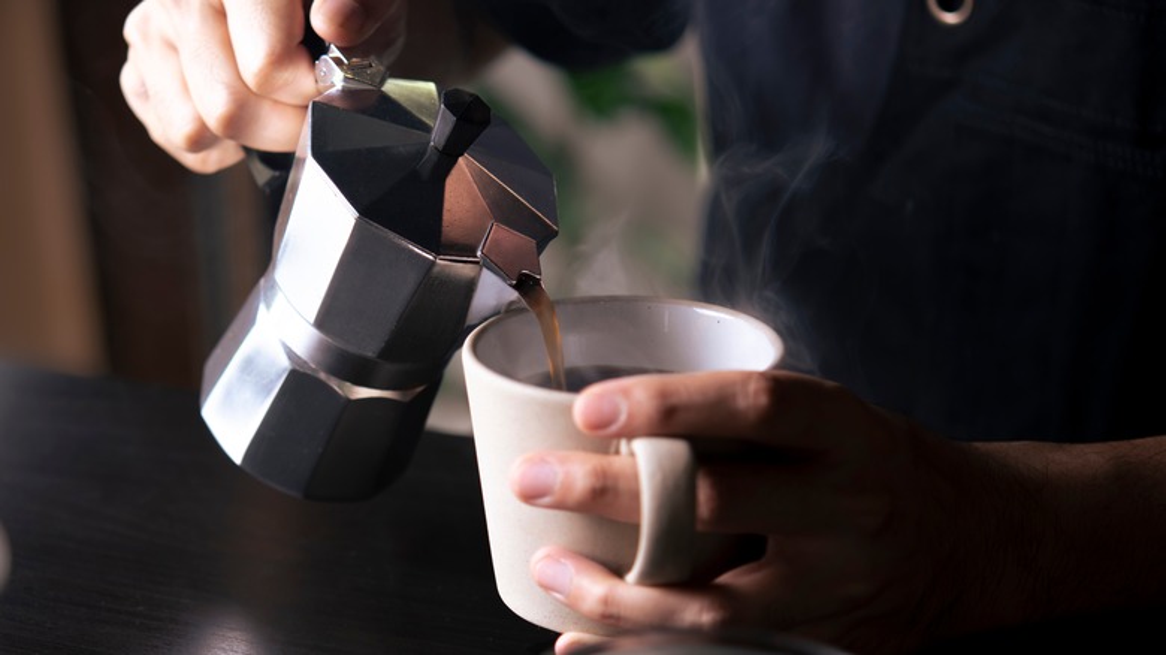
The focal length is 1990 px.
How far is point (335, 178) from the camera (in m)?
0.571
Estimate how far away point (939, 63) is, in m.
0.859
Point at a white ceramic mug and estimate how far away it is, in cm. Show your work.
Location: (552, 428)
Opposite edges: (528, 619), (648, 299)
Size in the image = sqrt((648 - 528)^2 + (619 - 299)^2) = 342 px
Real size ≈ 9.5 cm
Distance from the camera = focal length * real size / size in the image = 1990 * 9.5 / 342 = 55.3 cm
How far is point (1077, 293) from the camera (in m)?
0.868
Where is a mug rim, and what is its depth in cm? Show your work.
Location: (624, 301)
Opposite edges: (462, 346), (764, 322)
Size in the image = sqrt((764 - 462)^2 + (346 - 322)^2) = 303 px
Real size ≈ 8.7 cm
Distance from the camera = focal length * real size / size in the image = 1990 * 8.7 / 303 = 57.1 cm
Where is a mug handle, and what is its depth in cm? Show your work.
Location: (664, 510)
Opposite edges: (664, 583), (665, 437)
Size in the image = sqrt((665 - 664)^2 + (583 - 437)^2) = 146 px
Real size ≈ 3.7 cm
Distance from the camera = focal length * real size / size in the image = 1990 * 3.7 / 146 = 50.4 cm
